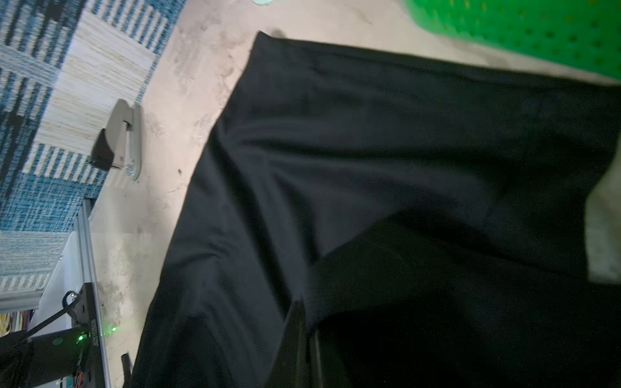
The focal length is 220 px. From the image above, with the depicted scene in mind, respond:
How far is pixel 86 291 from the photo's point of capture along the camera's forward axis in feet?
1.29

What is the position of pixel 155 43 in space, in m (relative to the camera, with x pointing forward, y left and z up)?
(0.444, 0.311, 0.284)

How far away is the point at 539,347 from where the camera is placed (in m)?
0.09

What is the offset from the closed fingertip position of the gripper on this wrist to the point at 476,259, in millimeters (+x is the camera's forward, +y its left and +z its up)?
(11, -82, 20)

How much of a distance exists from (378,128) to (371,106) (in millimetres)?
18

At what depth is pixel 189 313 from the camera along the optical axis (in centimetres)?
22.0

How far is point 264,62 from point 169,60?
27.1 centimetres

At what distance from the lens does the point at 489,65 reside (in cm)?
12.6

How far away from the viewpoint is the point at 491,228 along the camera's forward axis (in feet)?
0.35

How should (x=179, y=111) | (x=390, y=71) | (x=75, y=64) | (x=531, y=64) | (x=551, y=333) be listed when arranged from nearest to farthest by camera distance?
(x=551, y=333), (x=531, y=64), (x=390, y=71), (x=179, y=111), (x=75, y=64)

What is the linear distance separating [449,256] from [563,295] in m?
0.04

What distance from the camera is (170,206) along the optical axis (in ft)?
0.99

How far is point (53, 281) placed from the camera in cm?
51.5

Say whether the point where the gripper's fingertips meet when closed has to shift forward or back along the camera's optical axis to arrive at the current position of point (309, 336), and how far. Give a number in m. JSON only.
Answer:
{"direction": "back", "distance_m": 0.022}

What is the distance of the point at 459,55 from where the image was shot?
13.6cm

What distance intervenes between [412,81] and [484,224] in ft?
0.31

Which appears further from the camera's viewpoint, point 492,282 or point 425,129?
point 425,129

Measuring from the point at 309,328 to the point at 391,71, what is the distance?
159 mm

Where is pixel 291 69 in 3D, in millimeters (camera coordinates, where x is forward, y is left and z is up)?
(210, 15, 111)

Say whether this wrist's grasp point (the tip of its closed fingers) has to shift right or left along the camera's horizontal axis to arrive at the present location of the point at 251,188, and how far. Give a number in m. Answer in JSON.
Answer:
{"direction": "left", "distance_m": 0.053}

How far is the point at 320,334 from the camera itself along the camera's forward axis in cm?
7.3

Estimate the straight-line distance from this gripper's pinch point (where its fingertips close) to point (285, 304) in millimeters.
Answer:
77

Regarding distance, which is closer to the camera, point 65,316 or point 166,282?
point 166,282

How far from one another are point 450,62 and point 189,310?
0.29 m

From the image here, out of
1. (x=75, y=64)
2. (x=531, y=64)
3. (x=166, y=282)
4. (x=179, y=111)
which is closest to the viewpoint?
(x=531, y=64)

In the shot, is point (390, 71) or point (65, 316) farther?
point (65, 316)

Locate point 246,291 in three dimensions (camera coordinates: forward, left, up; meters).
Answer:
(0.188, 0.052, -0.079)
